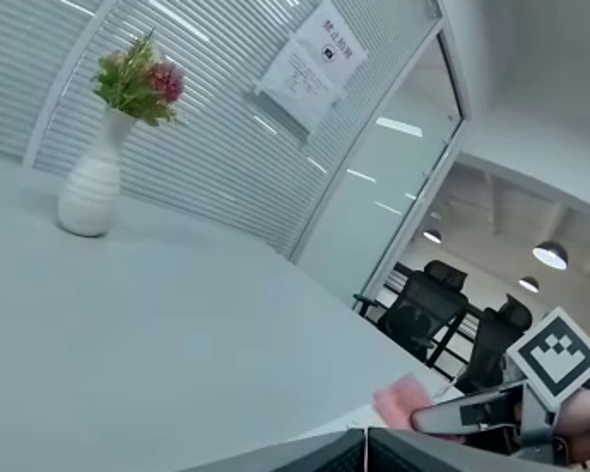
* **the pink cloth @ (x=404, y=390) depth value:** 0.22 m
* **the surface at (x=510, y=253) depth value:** 3.39 m
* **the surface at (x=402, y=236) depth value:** 2.09 m
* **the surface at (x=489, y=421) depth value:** 0.14 m
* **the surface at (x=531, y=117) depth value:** 1.73 m
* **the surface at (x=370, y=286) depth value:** 2.10 m
